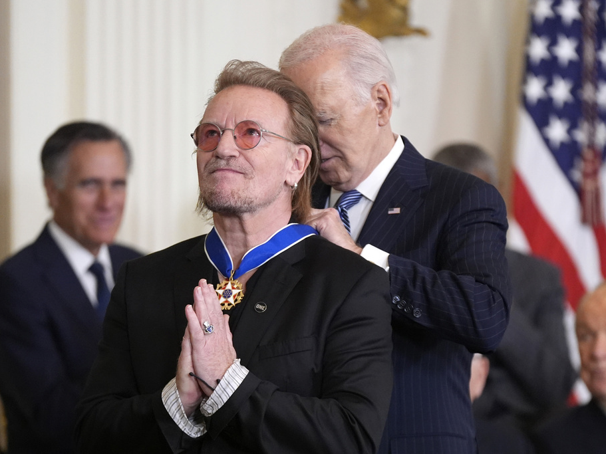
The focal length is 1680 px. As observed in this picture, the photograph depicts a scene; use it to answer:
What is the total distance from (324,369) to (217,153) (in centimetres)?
60

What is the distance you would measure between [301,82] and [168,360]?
41.0 inches

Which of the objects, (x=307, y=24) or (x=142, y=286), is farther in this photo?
(x=307, y=24)

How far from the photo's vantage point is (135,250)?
8.66 metres

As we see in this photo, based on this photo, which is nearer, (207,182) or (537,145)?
(207,182)

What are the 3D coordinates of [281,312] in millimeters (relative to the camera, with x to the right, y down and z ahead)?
(-54, 209, 4129)

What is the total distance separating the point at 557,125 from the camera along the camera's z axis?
11959 millimetres

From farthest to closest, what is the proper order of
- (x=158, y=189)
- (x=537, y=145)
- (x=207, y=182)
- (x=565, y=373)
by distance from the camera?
(x=537, y=145), (x=158, y=189), (x=565, y=373), (x=207, y=182)

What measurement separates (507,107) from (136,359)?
28.2 ft

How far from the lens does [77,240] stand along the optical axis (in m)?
7.77

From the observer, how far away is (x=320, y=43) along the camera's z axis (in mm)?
4973

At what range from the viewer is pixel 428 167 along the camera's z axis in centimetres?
505

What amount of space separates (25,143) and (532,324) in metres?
2.85

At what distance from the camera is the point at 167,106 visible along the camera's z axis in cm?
989

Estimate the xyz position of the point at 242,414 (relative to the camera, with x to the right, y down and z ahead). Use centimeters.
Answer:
(-13, 41, 369)

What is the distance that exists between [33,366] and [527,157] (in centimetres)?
586

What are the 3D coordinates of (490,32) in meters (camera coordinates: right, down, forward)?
(1.38, -1.43, 12.42)

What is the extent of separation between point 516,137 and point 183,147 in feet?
9.77

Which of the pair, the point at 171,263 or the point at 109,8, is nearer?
the point at 171,263

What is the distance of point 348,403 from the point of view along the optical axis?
3.83 metres

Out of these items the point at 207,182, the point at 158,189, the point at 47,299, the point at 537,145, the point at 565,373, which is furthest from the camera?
the point at 537,145

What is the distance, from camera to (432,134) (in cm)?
1204

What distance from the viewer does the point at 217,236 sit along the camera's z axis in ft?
14.5
